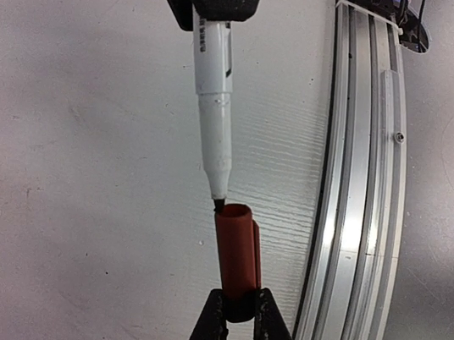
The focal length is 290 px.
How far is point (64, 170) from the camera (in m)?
0.208
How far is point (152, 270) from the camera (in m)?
0.205
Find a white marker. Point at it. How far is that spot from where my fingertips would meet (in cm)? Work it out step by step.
Where the fingertips would meet: at (244, 297), depth ≈ 9.4 cm
White marker: at (212, 35), depth ≈ 6.9 cm
Forward = object depth − fingertip depth = 6.9 − 9.4 = -2.5 cm
Right of the fingertips ≈ -0.8 cm
Down from the fingertips ≈ -8.1 cm
Distance = √(forward² + right² + down²) = √((-2.5)² + (-0.8)² + (-8.1)²) = 8.5 cm
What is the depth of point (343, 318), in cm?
21.6
